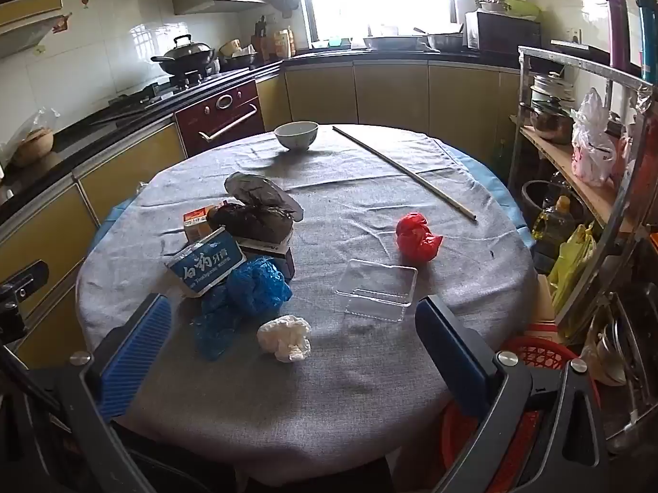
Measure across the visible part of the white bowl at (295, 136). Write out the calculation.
Real span ≈ 10.2 cm
Edges: (275, 136), (316, 136)
Apparent span = 316 - 275 = 41 px
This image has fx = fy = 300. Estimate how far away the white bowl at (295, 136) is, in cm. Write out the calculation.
Depth = focal length * real span / apparent span = 300 * 10.2 / 41 = 74.6 cm
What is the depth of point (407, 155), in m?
0.644
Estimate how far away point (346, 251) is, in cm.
41.3
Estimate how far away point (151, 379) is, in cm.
26.9
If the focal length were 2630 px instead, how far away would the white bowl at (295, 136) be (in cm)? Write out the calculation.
Depth = focal length * real span / apparent span = 2630 * 10.2 / 41 = 654.3 cm
